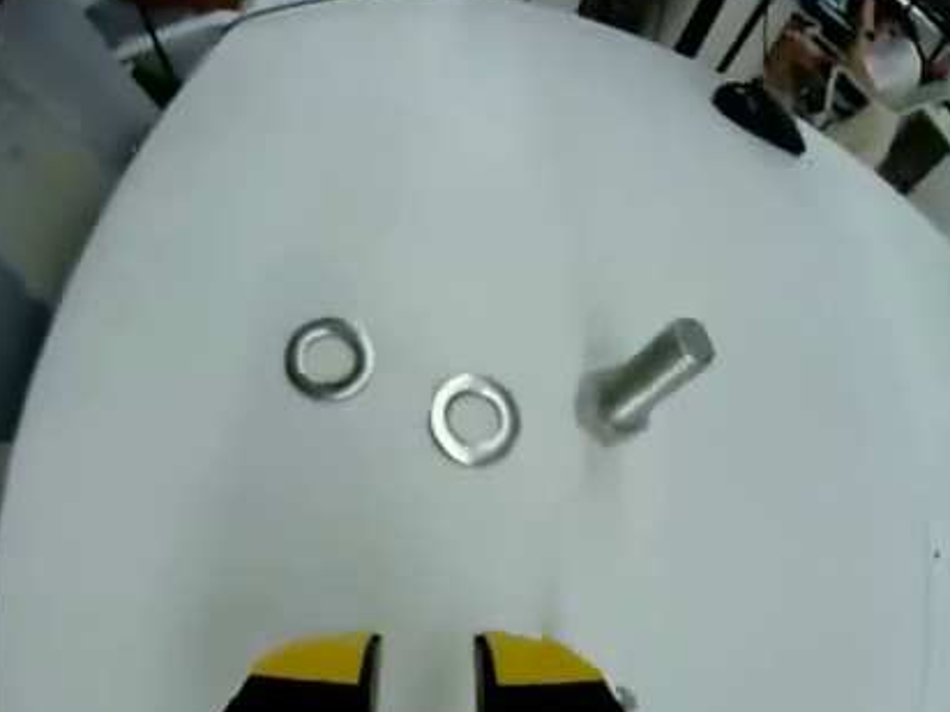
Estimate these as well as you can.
(1) Can I get the width of the small washer located at column 473, row 455?
[A] 5.2 inches
[B] 2.7 inches
[C] 1.4 inches
Solution: C
(2) Need depth of the black mouse from the camera.
[A] 20.3 inches
[B] 6.1 inches
[C] 11.1 inches
[D] 37.3 inches
Solution: C
(3) Camera-to-small washer located at column 473, row 455 range?
[A] 3.2 inches
[B] 2.1 inches
[C] 7.3 inches
[D] 4.8 inches
Solution: C
